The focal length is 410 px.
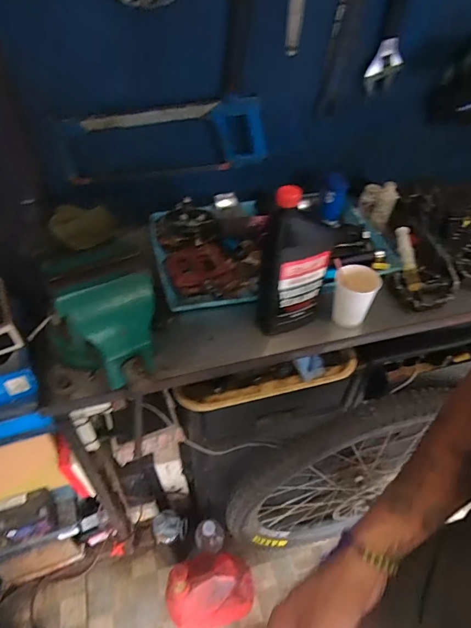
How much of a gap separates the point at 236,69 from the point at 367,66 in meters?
0.281

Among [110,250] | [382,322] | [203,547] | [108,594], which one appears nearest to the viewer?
[110,250]

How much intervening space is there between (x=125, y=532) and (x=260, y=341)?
79.7 cm

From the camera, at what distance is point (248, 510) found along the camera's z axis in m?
0.928

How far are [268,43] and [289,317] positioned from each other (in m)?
0.458

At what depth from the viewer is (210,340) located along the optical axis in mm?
701

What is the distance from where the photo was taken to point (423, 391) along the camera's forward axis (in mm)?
854

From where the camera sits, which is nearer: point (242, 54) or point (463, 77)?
point (242, 54)

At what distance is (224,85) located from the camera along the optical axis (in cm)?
69.4

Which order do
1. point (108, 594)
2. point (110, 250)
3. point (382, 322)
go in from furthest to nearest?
point (108, 594)
point (382, 322)
point (110, 250)

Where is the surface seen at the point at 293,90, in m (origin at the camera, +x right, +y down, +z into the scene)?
(0.108, -0.419, 0.766)

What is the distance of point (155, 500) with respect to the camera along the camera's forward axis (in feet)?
3.988

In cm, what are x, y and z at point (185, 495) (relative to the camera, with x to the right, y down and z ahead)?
(-15.0, 54.2, 121.9)

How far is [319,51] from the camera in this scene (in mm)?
740

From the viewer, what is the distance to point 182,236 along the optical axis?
806 millimetres

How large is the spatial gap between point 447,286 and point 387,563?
1.875 ft

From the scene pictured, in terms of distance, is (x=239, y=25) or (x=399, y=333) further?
(x=399, y=333)

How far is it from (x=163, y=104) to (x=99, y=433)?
59.9 cm

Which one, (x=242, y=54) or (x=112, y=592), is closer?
(x=242, y=54)

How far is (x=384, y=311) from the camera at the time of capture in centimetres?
72.7

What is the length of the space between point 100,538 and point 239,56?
4.277ft

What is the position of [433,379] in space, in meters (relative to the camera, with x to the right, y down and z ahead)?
(0.424, 0.139, 0.877)

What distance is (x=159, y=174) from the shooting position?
0.819 metres
